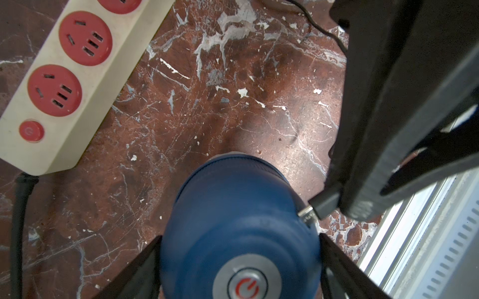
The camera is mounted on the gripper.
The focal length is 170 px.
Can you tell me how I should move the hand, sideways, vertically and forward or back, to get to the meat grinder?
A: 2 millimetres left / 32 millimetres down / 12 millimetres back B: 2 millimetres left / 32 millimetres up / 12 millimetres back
B
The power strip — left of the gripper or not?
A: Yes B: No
A
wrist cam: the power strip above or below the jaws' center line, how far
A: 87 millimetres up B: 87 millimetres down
A
